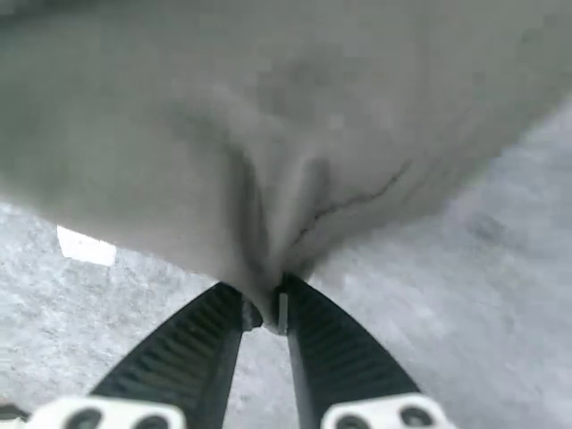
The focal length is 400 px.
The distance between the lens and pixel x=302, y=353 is 4 inches.
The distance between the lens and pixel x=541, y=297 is 5 inches.
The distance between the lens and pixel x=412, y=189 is 5 inches.
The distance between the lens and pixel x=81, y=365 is 8 inches.
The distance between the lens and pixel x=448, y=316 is 6 inches.
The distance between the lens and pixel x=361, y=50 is 4 inches.
